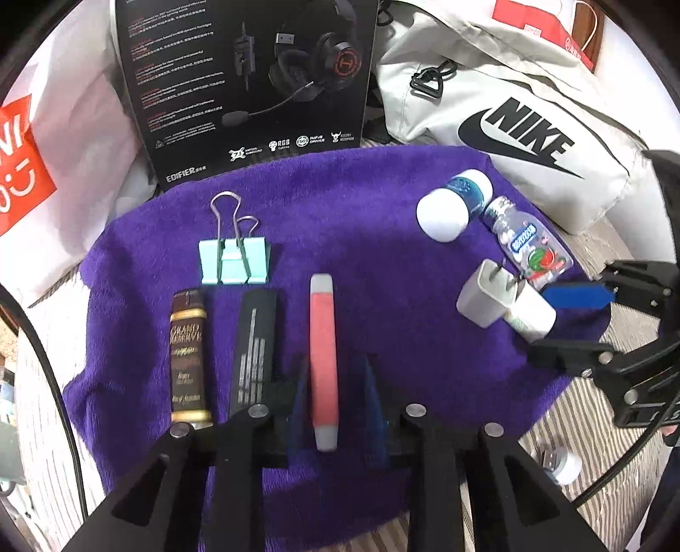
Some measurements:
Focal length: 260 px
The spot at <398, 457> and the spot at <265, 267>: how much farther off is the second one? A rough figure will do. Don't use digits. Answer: Eight centimetres
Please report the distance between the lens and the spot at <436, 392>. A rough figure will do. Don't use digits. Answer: Twelve centimetres
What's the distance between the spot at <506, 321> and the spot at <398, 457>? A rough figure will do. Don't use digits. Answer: Thirteen centimetres
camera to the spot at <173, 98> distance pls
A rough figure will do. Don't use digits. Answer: Thirteen centimetres
